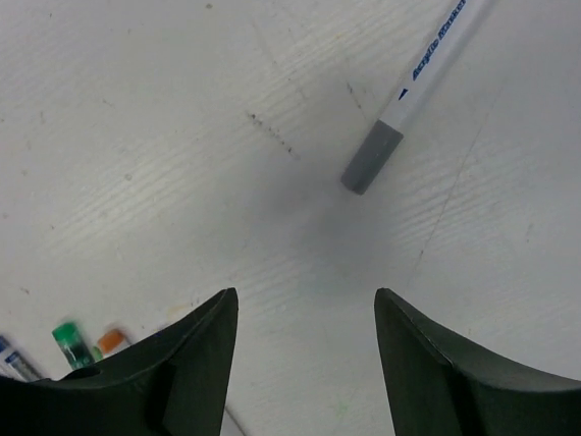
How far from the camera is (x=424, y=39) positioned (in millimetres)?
159

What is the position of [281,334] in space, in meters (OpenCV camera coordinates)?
(-0.004, 0.060, 0.203)

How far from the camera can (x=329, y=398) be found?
0.210 metres

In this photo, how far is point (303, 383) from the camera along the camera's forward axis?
8.25 inches

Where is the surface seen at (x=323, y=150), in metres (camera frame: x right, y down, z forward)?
(0.015, -0.029, 0.176)

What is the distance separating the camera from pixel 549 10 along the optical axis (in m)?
0.150

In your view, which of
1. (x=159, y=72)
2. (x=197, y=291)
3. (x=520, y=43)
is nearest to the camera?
(x=520, y=43)

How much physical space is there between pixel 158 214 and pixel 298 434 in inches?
5.59

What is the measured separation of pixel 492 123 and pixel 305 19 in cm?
8.8

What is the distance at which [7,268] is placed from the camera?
21.1cm

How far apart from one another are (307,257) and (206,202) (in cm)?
5.4

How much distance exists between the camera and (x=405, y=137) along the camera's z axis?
16.9 centimetres

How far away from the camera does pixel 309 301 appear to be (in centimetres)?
19.6

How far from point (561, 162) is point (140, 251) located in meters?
0.196

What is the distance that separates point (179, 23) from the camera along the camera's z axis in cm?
16.9

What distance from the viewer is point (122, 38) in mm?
173

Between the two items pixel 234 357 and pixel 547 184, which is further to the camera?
pixel 234 357

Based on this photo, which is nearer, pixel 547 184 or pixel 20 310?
pixel 547 184

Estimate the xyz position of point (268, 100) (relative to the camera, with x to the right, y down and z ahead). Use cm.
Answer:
(-0.9, -5.0, 17.3)

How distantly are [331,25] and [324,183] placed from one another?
0.211 feet

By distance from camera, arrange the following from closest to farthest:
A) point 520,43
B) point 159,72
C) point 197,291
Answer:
point 520,43
point 159,72
point 197,291

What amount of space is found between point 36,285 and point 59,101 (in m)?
0.096
